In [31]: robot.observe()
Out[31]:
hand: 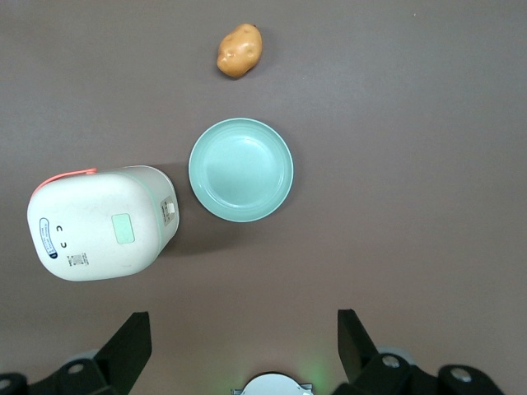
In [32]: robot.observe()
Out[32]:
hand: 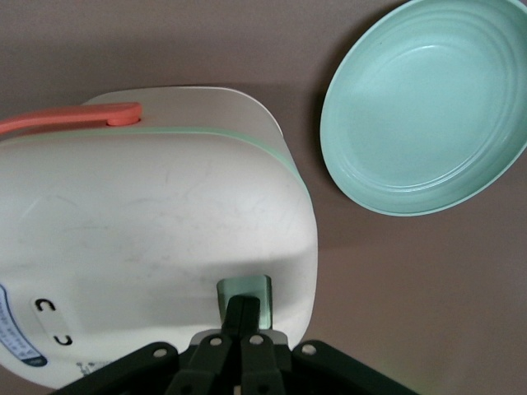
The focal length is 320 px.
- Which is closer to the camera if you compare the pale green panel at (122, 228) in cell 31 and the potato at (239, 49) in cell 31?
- The pale green panel.
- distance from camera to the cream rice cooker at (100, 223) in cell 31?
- 45.8cm.
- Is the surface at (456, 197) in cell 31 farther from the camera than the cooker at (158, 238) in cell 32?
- Yes.
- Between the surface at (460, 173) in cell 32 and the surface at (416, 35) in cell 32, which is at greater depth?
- The surface at (460, 173) in cell 32.
